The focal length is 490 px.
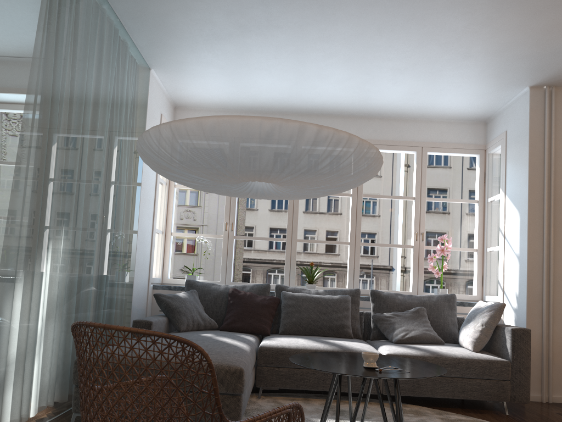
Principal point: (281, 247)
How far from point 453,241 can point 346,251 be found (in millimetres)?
12609

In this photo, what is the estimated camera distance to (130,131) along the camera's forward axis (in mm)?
4020

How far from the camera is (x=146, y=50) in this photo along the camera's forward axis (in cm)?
411

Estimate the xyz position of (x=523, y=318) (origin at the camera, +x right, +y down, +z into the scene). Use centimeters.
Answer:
(214, 63, 428)

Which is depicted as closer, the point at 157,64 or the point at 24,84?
the point at 24,84

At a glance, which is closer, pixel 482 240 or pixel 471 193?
pixel 482 240

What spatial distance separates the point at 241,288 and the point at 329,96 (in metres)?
2.10

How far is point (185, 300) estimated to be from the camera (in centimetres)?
427

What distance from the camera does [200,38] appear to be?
3851 mm

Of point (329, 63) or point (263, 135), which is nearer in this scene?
point (263, 135)

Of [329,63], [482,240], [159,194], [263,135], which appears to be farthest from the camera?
[159,194]

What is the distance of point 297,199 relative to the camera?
3.28 metres

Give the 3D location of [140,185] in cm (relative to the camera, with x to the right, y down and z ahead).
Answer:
(-126, -56, 436)

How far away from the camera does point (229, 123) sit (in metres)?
2.26

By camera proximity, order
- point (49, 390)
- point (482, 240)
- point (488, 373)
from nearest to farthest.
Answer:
point (49, 390) → point (488, 373) → point (482, 240)

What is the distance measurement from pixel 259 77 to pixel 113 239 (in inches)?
79.8

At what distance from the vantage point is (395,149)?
5333 millimetres

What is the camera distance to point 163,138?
2.44 m

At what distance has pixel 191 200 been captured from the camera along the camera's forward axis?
2500 inches

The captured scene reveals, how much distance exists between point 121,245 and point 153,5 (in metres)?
1.81

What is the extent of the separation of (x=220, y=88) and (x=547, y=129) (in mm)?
3066

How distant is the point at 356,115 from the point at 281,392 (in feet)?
10.2

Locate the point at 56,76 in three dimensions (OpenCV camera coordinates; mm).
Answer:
(-1265, -966, 2739)
